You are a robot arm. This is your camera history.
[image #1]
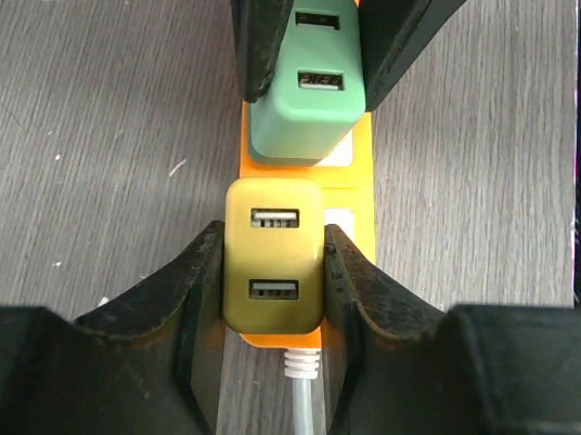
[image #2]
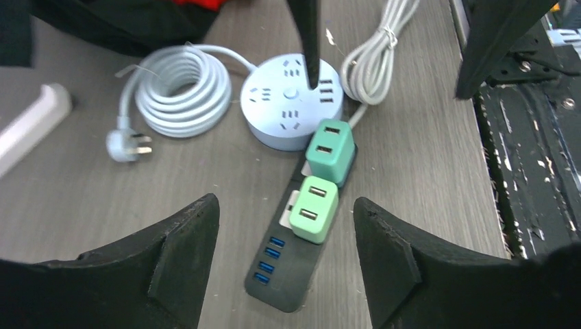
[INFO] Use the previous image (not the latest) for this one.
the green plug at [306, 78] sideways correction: 10 mm to the right
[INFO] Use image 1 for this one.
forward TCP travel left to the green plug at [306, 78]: 17 mm
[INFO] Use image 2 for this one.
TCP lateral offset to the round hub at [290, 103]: 3 mm to the right
